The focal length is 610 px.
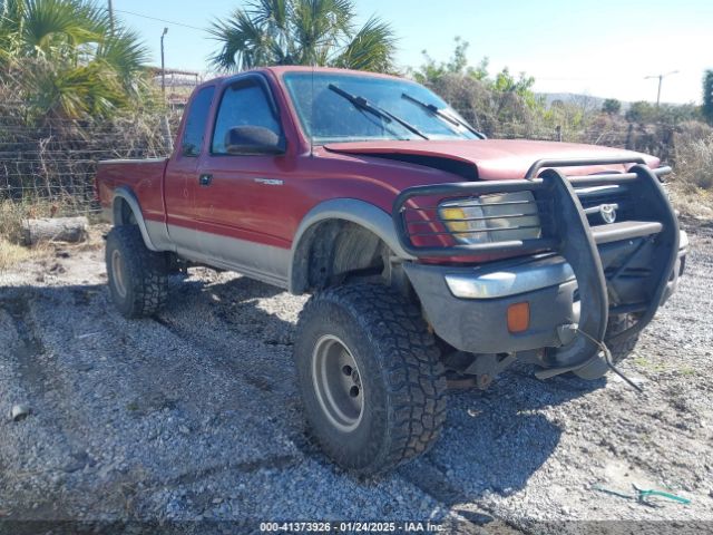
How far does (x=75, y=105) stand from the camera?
939 centimetres

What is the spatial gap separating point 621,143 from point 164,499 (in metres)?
15.5

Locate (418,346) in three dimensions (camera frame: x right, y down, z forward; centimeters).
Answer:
(27, 35, 271)

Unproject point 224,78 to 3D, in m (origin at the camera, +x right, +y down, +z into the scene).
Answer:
(-0.95, -1.36, 4.41)

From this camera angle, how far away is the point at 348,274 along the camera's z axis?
349cm

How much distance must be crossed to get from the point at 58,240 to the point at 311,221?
6.62 metres

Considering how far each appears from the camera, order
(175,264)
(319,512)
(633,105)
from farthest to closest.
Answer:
(633,105) > (175,264) > (319,512)

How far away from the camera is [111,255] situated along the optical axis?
18.5 ft

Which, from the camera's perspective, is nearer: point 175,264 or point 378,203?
point 378,203

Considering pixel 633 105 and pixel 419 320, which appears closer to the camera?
pixel 419 320

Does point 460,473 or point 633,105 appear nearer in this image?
point 460,473

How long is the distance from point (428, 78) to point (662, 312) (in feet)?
39.8

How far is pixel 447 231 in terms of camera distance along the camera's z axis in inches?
99.3

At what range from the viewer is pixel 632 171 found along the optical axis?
2.98 meters

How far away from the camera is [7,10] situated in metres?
9.34

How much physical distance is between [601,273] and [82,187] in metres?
9.10

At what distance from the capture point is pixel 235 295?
6.08 meters

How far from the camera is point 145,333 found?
5.05 meters

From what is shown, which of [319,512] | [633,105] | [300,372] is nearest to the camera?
[319,512]

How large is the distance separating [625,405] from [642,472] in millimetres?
711

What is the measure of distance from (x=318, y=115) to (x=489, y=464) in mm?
2162

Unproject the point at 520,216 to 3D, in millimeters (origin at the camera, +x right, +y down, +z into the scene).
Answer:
(689, -213, 2572)

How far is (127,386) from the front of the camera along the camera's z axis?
3.94 metres
